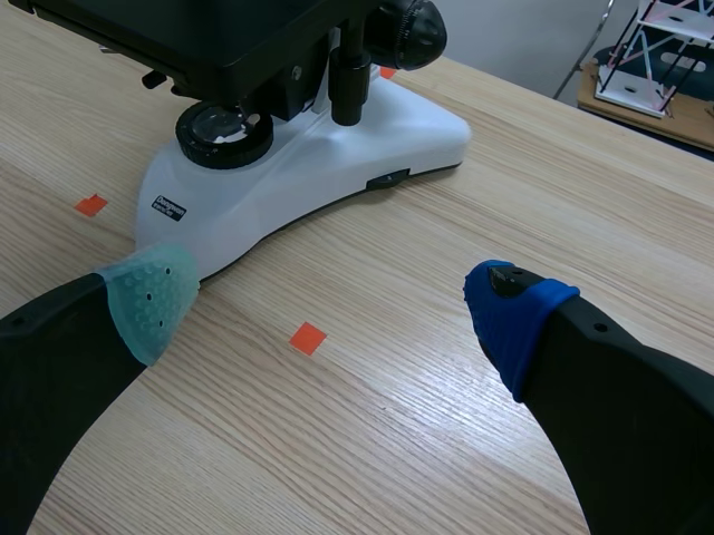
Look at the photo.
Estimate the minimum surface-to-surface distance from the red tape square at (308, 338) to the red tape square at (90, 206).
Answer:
7.7 in
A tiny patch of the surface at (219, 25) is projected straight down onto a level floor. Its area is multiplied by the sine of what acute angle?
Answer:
86°
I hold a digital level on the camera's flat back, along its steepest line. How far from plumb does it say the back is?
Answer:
56°
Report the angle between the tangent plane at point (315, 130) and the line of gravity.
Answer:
67°
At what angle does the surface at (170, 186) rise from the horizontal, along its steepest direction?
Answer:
25°
